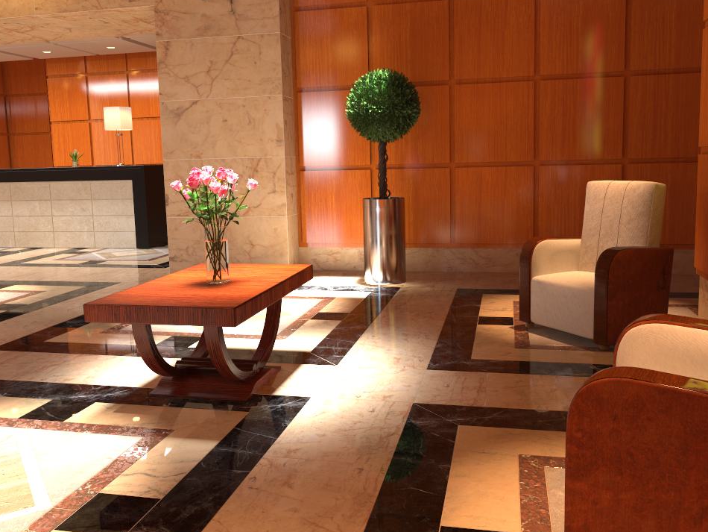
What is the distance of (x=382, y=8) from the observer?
639 cm

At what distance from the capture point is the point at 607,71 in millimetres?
6022

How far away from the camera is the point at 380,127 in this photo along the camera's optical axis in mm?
5801

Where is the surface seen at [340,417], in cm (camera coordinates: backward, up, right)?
(-298, -68, -6)

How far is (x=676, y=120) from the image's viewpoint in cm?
596

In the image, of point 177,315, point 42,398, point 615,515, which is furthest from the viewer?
point 42,398

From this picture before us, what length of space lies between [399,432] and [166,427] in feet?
3.33

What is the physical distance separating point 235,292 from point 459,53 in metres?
4.14

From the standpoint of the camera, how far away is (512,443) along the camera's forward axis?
2.67 metres

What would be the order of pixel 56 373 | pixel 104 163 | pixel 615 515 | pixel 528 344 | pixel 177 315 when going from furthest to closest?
pixel 104 163, pixel 528 344, pixel 56 373, pixel 177 315, pixel 615 515

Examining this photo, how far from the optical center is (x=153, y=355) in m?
3.15

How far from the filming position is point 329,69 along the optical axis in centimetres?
660

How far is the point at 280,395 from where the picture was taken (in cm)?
328

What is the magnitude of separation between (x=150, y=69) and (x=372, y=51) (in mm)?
6045

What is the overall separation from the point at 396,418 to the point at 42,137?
1308 centimetres

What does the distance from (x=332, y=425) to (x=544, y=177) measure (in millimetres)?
4203

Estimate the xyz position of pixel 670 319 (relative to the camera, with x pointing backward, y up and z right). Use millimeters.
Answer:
(-2142, -173, 1026)

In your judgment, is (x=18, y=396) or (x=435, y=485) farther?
(x=18, y=396)

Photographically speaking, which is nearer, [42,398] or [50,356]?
[42,398]

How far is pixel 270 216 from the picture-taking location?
665 cm

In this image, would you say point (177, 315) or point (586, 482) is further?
point (177, 315)

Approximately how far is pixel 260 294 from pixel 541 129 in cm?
411

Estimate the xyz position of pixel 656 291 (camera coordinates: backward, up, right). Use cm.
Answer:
(-396, -15, 182)
